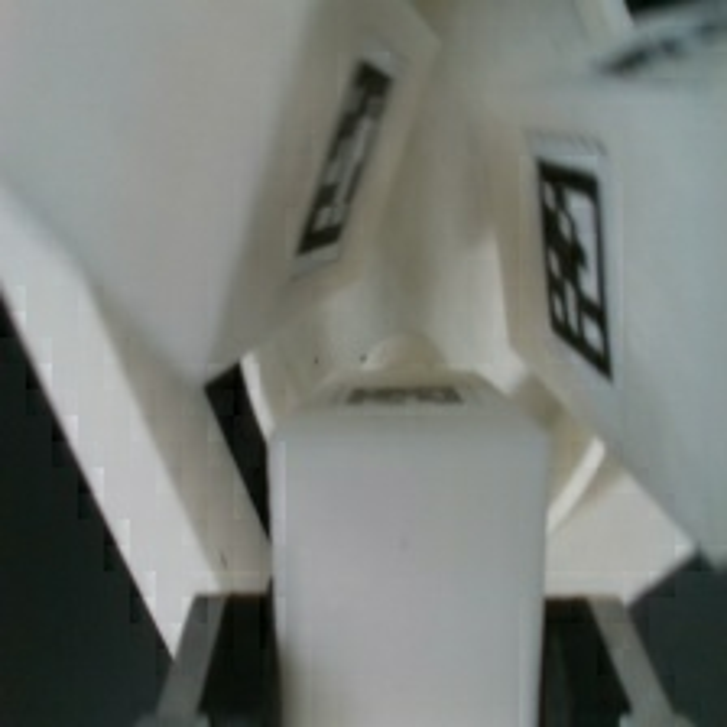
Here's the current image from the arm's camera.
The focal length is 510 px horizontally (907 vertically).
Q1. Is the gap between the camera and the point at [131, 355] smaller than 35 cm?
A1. yes

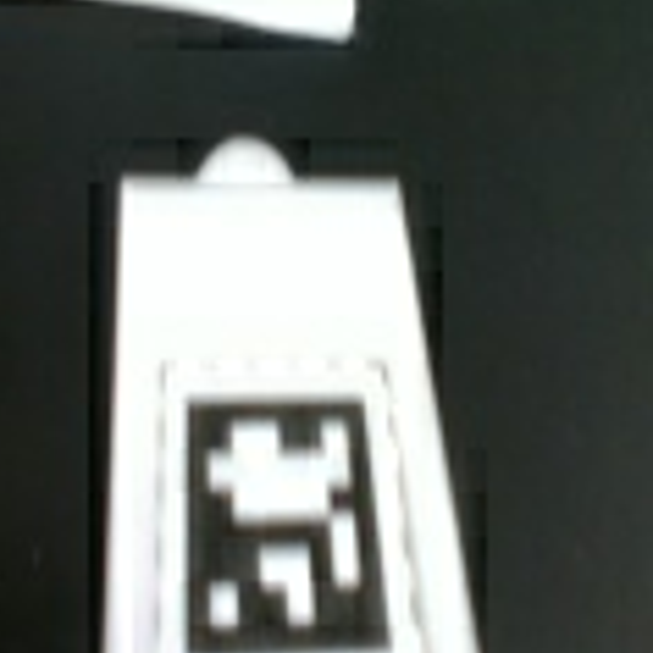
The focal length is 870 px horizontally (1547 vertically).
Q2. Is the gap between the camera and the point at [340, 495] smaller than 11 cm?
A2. yes

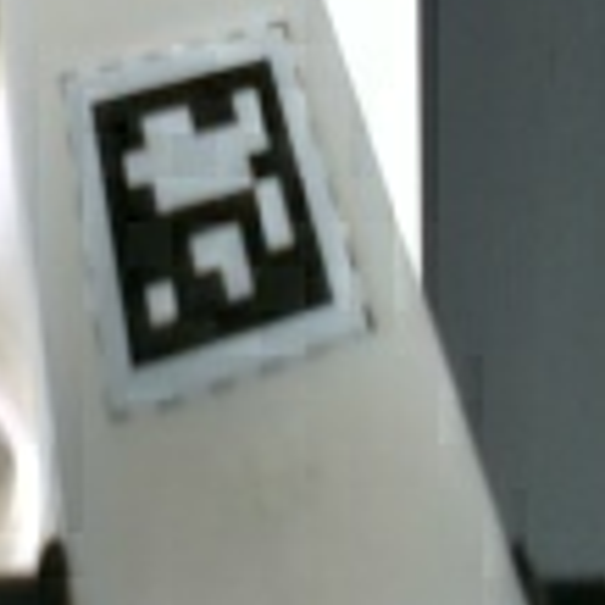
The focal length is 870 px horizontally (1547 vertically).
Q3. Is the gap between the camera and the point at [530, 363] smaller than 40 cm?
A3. yes

